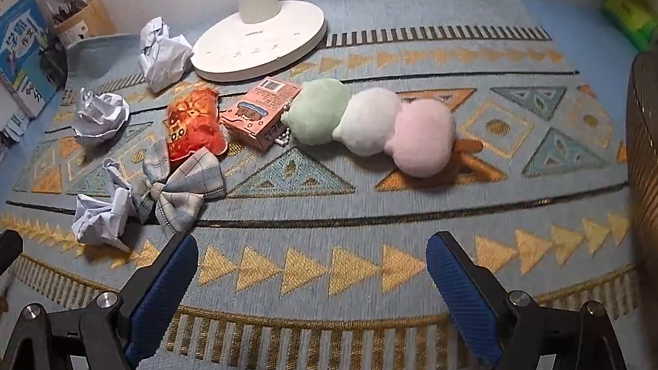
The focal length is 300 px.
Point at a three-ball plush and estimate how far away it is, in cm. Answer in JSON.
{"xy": [371, 125], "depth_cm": 18.0}
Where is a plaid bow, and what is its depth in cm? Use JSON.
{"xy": [184, 186], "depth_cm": 19.2}
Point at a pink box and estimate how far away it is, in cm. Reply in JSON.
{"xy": [260, 112], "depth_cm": 21.7}
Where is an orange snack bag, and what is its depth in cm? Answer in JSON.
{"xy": [194, 125], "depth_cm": 22.1}
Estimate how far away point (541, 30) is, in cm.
25.5
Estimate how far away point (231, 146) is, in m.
0.229
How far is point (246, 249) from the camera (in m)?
0.171
